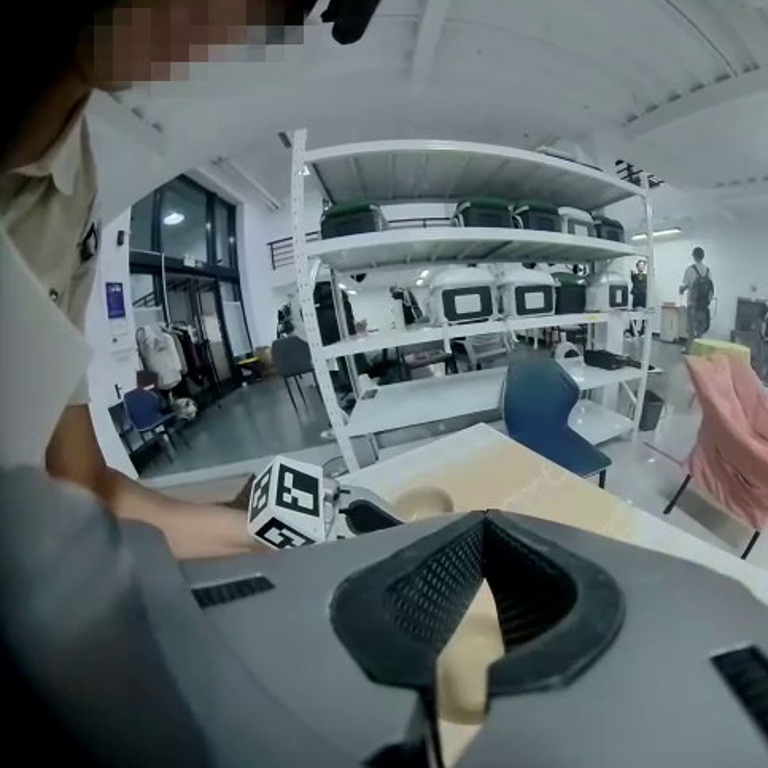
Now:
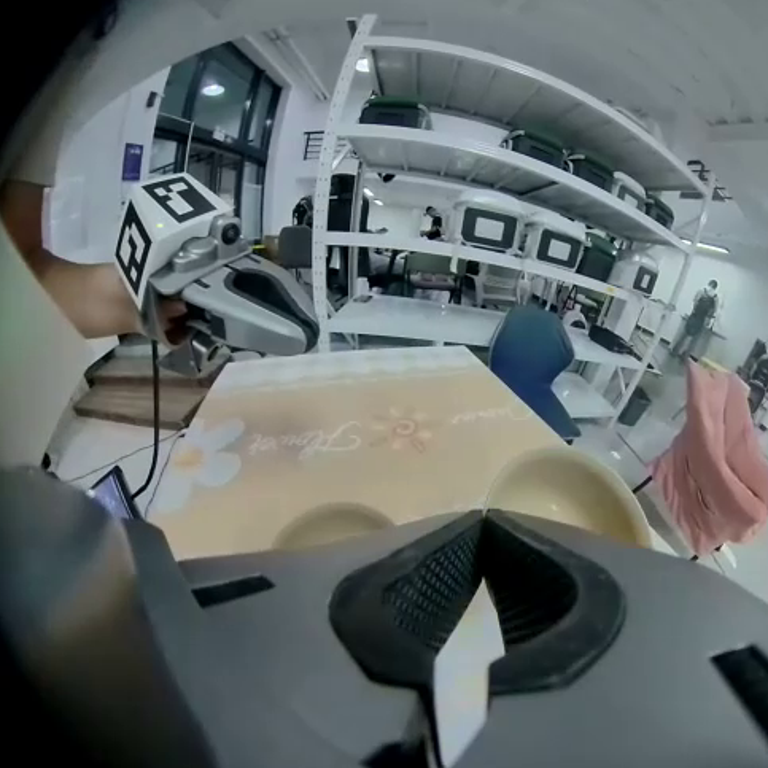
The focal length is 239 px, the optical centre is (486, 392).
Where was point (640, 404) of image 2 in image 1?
[654, 407]
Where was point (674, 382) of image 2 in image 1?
[679, 371]
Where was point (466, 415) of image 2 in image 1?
[511, 495]
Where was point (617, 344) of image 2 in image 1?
[614, 361]
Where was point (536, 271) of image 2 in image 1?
[520, 326]
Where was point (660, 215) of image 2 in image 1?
[611, 231]
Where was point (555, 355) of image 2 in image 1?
[562, 396]
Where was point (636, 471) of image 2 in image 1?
[674, 472]
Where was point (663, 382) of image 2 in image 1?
[668, 376]
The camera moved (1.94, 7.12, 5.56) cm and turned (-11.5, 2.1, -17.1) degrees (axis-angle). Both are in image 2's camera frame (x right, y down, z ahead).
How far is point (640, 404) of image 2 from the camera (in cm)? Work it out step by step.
In image 1: (654, 407)
Lens distortion: too large to triangulate
Depth ≈ 183.4 cm
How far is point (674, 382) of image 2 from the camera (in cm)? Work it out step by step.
In image 1: (679, 371)
Lens distortion: too large to triangulate
Depth ≈ 331.7 cm
